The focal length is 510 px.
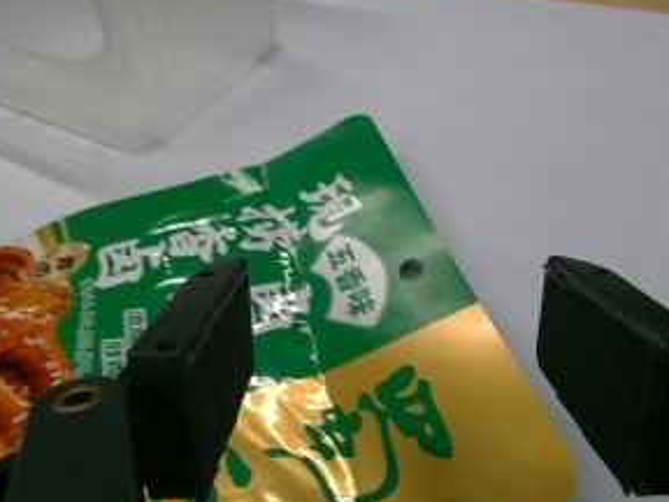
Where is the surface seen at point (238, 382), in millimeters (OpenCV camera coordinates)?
(-17, 23, 89)

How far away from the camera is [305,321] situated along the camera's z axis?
16.7cm

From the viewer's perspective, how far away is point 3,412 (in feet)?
0.504

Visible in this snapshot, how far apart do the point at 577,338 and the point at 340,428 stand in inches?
3.05

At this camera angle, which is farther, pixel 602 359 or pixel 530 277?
pixel 530 277

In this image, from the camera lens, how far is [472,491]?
0.125 meters

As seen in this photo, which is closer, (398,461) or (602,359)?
(602,359)

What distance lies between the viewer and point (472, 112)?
0.249 meters

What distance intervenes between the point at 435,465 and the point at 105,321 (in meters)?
0.116

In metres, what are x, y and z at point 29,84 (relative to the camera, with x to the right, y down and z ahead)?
(-0.152, -0.083, 0.257)

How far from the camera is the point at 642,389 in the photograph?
0.069 meters

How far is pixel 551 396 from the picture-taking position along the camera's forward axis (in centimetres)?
15.0

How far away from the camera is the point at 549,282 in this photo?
94 mm

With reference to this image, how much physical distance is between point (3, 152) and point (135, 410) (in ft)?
0.878

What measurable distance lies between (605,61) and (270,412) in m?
0.251

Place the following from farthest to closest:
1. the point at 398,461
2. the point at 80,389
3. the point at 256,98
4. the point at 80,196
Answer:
the point at 256,98 → the point at 80,196 → the point at 398,461 → the point at 80,389

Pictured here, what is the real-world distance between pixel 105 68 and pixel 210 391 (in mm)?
187

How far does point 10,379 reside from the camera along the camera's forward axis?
161mm

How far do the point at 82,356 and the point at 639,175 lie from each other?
0.740ft

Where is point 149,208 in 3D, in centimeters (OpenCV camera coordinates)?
(-7.4, -1.7, 20.7)

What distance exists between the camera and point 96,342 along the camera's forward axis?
167 millimetres

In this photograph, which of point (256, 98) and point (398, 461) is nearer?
point (398, 461)

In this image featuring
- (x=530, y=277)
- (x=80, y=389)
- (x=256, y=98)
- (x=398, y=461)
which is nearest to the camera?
(x=80, y=389)
